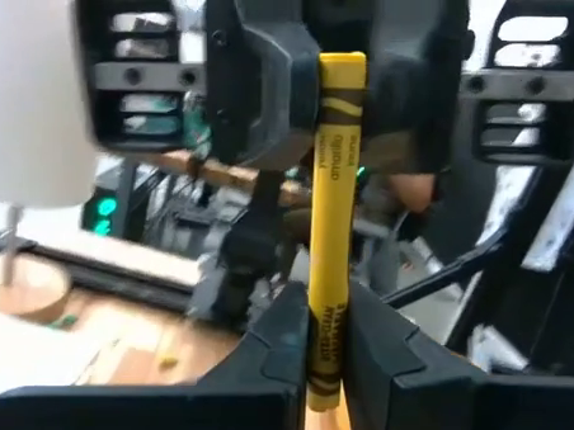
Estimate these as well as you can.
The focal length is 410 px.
1. Say the depth of the yellow stub at (342, 65). Answer in centimetres. Leave out the unit.
7.4
2. Figure out the length of the yellow stub at (342, 65). Answer in centimetres. Leave out the unit.
7.3
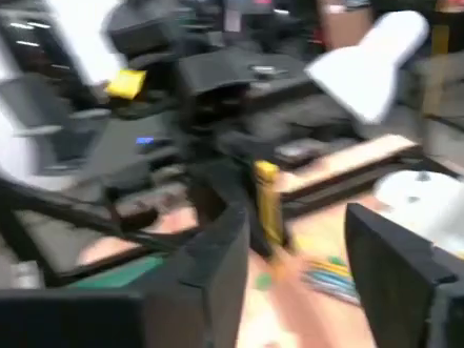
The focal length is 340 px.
3. Say the depth of the yellow stub at (123, 88). Answer in centimetres. Leave out the unit.
27.5
